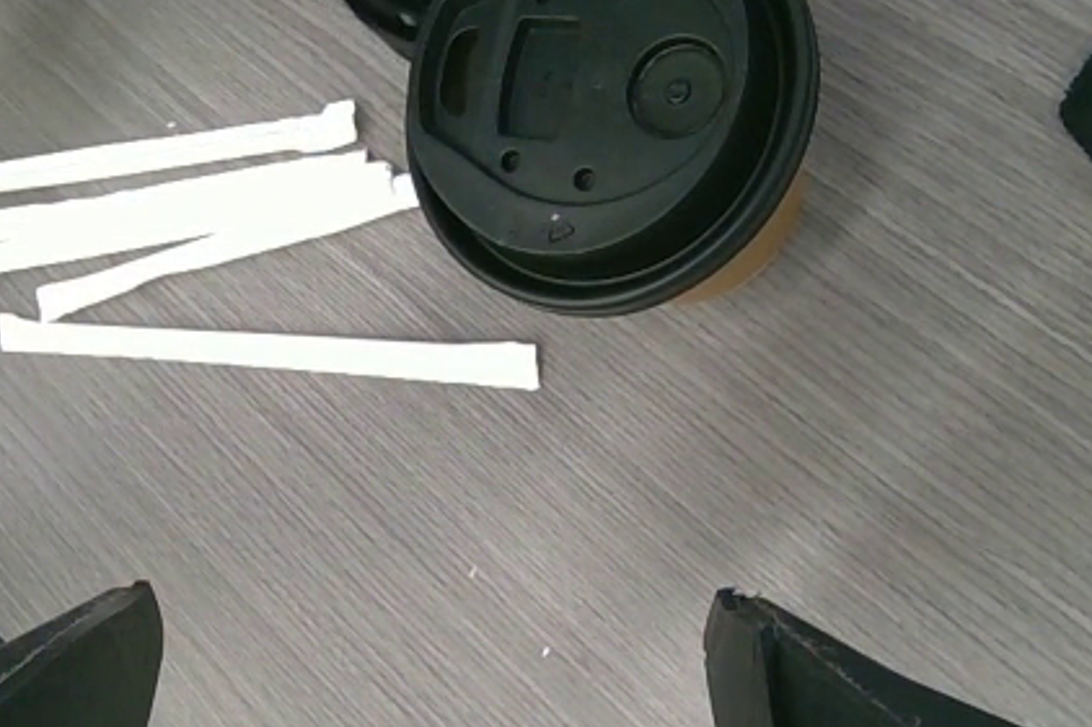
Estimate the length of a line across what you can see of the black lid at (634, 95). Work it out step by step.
True span ≈ 8.3 cm
Endpoints: (407, 95), (816, 95)
Apparent span = 816 - 407 = 409 px
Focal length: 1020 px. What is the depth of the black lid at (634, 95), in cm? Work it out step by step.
Distance from the camera = focal length * true span / apparent span = 1020 * 8.3 / 409 = 20.7 cm
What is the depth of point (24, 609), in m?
0.424
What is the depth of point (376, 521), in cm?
34.6
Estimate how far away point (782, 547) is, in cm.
28.7
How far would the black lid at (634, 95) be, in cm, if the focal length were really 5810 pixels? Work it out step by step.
Distance from the camera = focal length * true span / apparent span = 5810 * 8.3 / 409 = 117.9 cm
